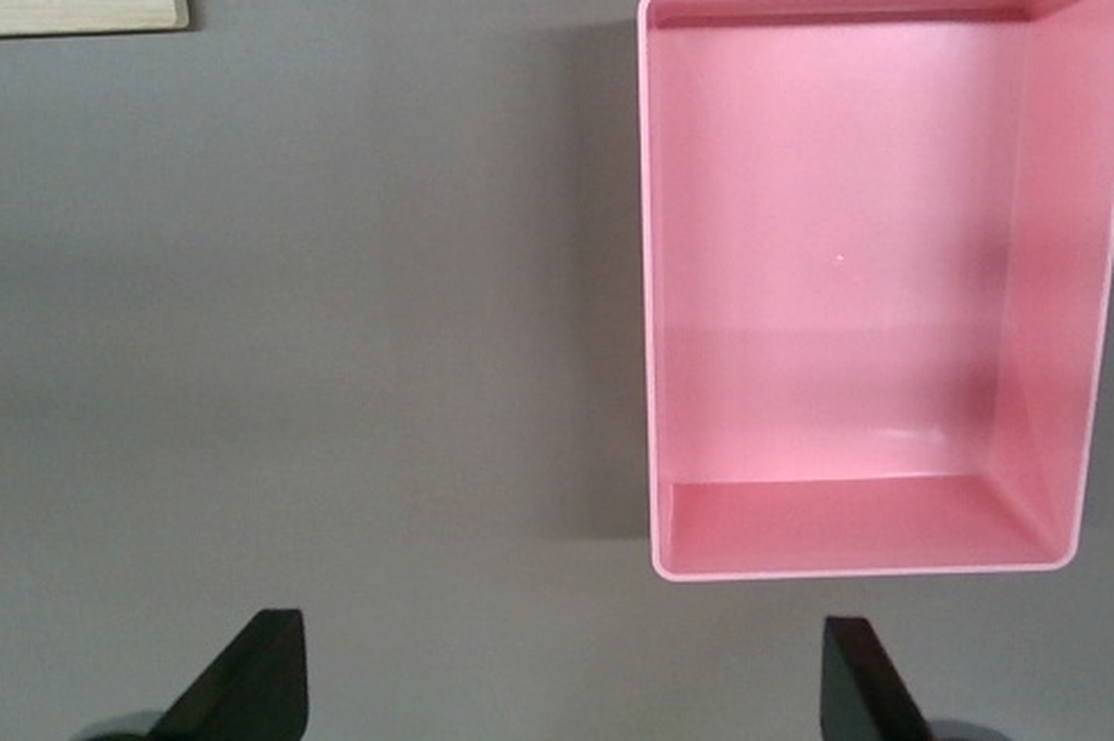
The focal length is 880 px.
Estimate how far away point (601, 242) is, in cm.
54.7
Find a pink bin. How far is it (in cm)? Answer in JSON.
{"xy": [885, 155], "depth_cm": 53.0}
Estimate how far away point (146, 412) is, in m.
0.579
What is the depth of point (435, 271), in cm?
55.2
